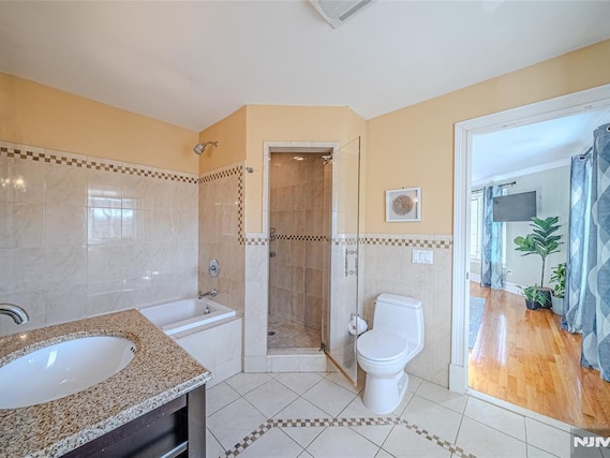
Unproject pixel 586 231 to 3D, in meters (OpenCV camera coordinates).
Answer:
(2.85, 0.02, 2.65)

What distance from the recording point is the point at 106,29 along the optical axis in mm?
1364

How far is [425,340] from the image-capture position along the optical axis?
213 centimetres

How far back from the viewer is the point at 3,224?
170cm

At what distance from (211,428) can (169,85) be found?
2.45 metres

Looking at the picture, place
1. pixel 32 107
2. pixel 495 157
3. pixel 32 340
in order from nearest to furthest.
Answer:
pixel 32 340 → pixel 32 107 → pixel 495 157

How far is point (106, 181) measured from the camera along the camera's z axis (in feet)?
7.12

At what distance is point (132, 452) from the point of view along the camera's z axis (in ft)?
2.25

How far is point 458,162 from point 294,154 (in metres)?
1.72

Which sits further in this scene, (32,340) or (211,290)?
(211,290)

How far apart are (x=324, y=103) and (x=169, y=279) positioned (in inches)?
90.7

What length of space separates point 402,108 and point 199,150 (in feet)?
6.46

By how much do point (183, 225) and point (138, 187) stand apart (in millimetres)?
567

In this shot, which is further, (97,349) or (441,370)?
(441,370)

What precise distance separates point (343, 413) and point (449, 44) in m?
2.45

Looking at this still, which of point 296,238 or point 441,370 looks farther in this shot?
point 296,238

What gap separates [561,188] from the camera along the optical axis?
4.08m

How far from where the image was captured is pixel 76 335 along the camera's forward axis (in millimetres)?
1031

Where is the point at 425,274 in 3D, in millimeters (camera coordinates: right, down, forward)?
(1001, 377, 2136)

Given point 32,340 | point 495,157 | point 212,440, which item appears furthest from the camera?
point 495,157

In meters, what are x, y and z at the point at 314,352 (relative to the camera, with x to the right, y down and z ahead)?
(0.08, 1.12, 2.28)

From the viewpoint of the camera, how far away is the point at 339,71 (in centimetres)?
175

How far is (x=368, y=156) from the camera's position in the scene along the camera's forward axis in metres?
2.48
